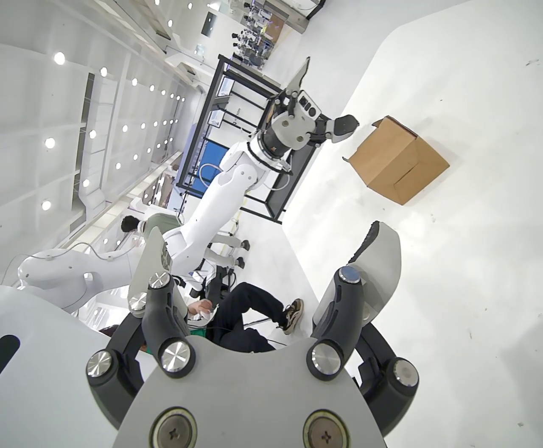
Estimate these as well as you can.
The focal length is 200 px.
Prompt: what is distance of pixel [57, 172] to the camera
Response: 3.4 m

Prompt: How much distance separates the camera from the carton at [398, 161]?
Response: 0.3 m

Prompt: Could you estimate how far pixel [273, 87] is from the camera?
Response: 1.1 m

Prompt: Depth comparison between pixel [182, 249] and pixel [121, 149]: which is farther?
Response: Pixel [121, 149]

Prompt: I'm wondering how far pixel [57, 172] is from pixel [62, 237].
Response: 1.3 m

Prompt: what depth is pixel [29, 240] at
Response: 3.3 m

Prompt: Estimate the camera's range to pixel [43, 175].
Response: 3.2 m

